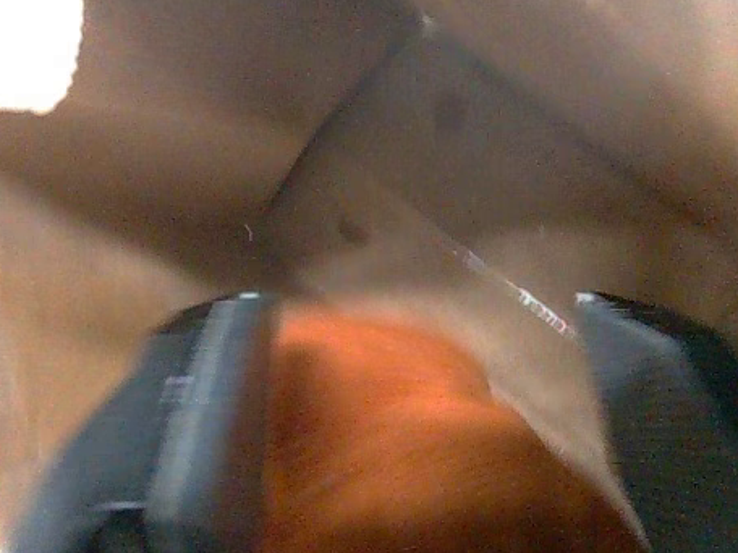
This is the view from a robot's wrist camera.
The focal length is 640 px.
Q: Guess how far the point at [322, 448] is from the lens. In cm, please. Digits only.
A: 9.6
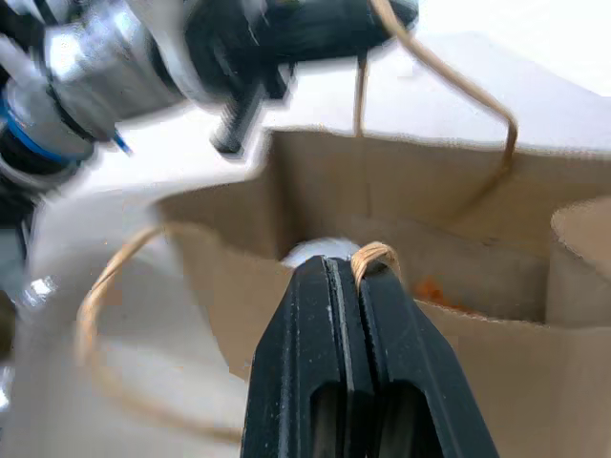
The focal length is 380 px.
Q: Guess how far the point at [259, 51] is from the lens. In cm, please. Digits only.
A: 16.7
